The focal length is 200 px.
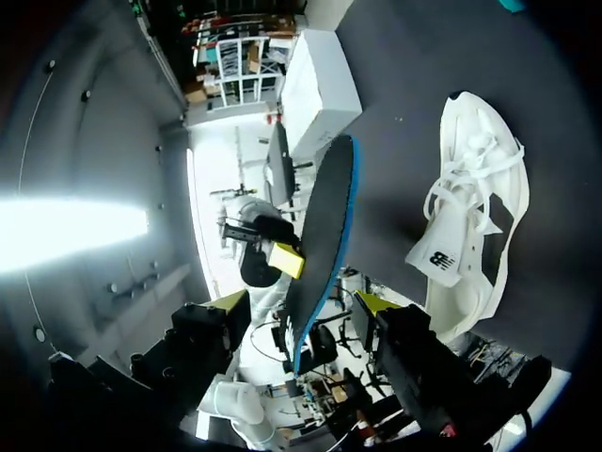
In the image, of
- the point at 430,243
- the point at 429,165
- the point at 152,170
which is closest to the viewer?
the point at 430,243

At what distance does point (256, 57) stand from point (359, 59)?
3.567 meters

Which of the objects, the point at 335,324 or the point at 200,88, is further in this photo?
the point at 200,88

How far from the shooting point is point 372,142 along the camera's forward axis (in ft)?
1.288

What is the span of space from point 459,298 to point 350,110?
41.0cm

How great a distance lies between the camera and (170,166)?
3.992 meters

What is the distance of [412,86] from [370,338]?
1.149 ft

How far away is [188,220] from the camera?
423.3 centimetres

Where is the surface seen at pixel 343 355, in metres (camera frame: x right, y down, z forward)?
(0.762, 2.461, 3.034)

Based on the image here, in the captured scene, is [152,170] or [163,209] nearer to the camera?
[152,170]

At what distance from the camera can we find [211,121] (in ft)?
13.392

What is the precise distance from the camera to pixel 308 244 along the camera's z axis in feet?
0.619

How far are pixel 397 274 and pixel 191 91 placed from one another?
4998mm

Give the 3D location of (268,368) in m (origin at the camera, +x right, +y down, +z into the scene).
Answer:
(-0.990, 4.253, 4.595)

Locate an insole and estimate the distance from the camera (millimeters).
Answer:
[324,226], 154 millimeters

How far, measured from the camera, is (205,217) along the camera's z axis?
436.9cm

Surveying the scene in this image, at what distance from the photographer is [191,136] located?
4127 mm

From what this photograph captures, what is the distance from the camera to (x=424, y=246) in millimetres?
145
